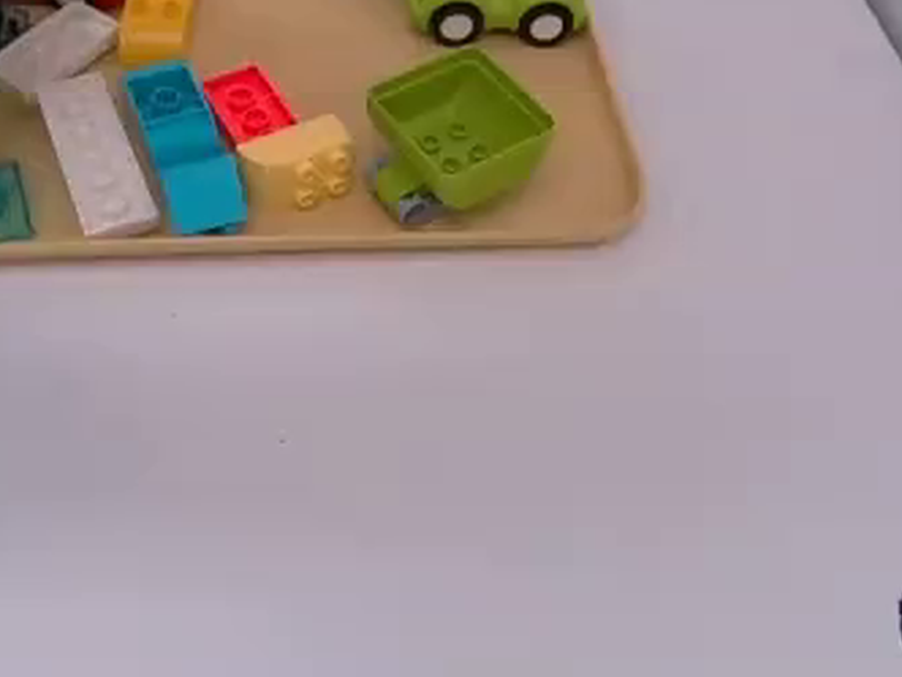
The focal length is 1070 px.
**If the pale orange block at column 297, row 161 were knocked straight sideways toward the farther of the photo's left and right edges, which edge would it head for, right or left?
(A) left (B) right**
B

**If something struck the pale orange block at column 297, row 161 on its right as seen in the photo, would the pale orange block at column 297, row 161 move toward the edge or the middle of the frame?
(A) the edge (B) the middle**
A

